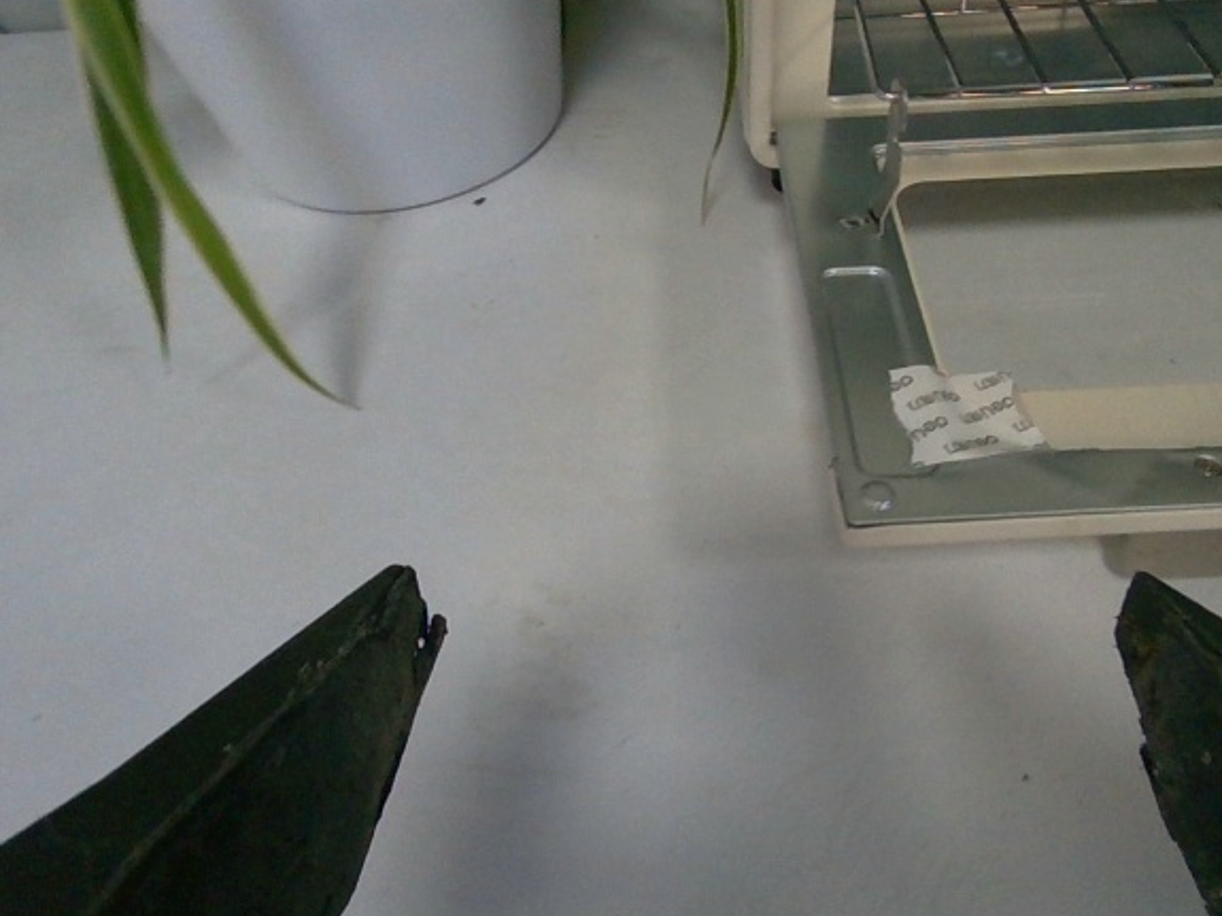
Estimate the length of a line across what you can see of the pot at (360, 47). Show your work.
Physical span ≈ 13.9 cm
Edge pixels: (175, 66), (559, 66)
Apparent span = 559 - 175 = 384 px
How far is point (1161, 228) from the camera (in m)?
0.30
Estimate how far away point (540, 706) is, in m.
0.20
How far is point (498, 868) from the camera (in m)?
0.18
